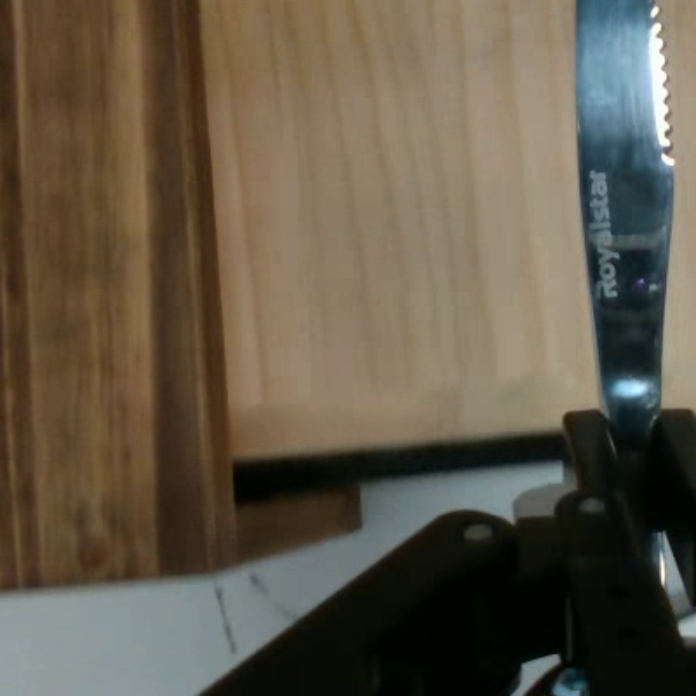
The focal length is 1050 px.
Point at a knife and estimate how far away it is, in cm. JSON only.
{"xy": [622, 60], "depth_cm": 17.4}
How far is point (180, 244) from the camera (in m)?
0.283
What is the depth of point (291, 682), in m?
0.111
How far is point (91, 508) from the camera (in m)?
0.278
